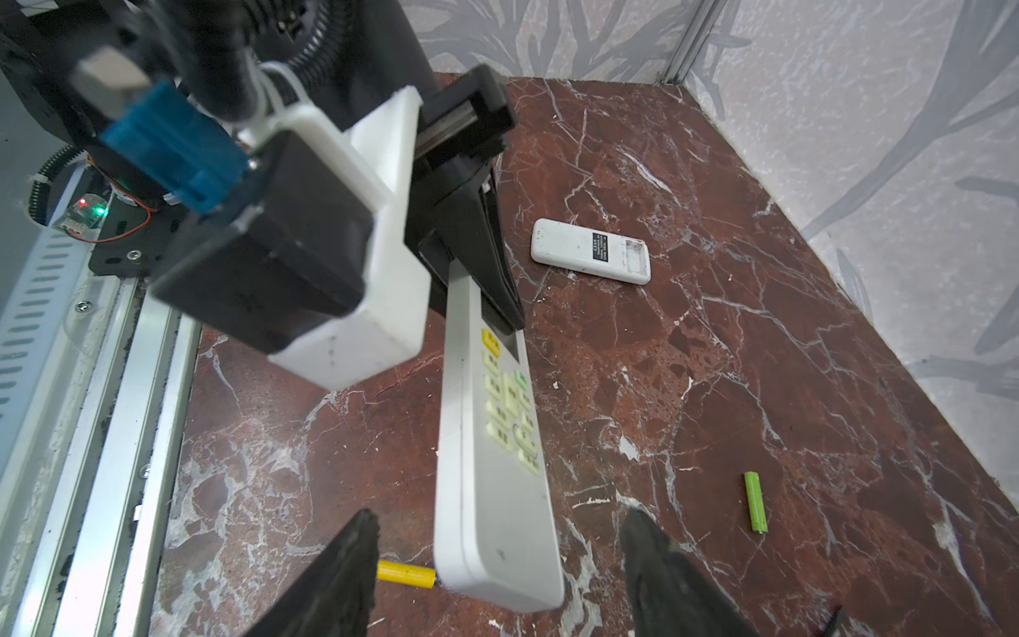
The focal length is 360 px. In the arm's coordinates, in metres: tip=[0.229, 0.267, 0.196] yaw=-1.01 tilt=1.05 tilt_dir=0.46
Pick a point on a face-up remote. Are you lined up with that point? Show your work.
Face-up remote: at (497, 545)
Going straight down, the gripper lands at: (492, 526)
Error right in the picture ≈ 0.002 m
Error up in the picture ≈ -0.004 m
Picture right, in the arm's axes = (cos(yaw), sin(yaw)) = (cos(-1.01), sin(-1.01)) = (0.532, -0.847)
Picture up, in the arm's axes = (-sin(yaw), cos(yaw)) = (0.847, 0.532)
Move = error right × picture right + error up × picture up = 0.002 × (0.532, -0.847) + (-0.004) × (0.847, 0.532) = (-0.002, -0.004) m
Target = tip + move = (0.229, 0.267) + (-0.002, -0.004) = (0.227, 0.263) m
Length of the move = √((-0.002)² + (-0.004)²) = 0.004 m
Lined up (within 0.02 m)? 0.004 < 0.02, so yes
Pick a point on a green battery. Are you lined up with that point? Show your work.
Green battery: at (755, 500)
Going straight down, the gripper lands at: (492, 526)
Error right in the picture ≈ 0.250 m
Error up in the picture ≈ 0.034 m
Picture right, in the arm's axes = (cos(yaw), sin(yaw)) = (cos(-1.01), sin(-1.01)) = (0.532, -0.847)
Picture up, in the arm's axes = (-sin(yaw), cos(yaw)) = (0.847, 0.532)
Move = error right × picture right + error up × picture up = 0.250 × (0.532, -0.847) + 0.034 × (0.847, 0.532) = (0.162, -0.194) m
Target = tip + move = (0.229, 0.267) + (0.162, -0.194) = (0.391, 0.073) m
Length of the move = √(0.162² + (-0.194)²) = 0.253 m
Lined up (within 0.02 m)? 0.253 ≥ 0.02, so no
